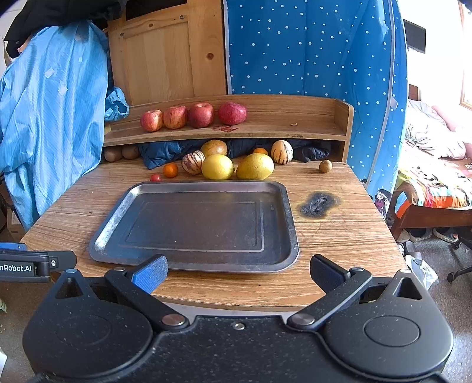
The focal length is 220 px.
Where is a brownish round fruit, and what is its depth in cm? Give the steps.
Pixel: (192, 161)
Endpoints: (189, 173), (195, 151)
Span in pixels = sqrt((195 - 189)^2 + (173 - 151)^2) = 23 px
Actual span ≈ 4.8 cm
Depth = focal length * actual span / span in pixels = 220 * 4.8 / 23 = 45.9 cm
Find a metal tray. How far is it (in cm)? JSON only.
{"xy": [228, 226], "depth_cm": 32.6}
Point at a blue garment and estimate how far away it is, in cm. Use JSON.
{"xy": [67, 102], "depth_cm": 39.5}
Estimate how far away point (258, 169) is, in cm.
39.6
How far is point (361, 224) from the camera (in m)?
0.307
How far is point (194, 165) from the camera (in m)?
0.433
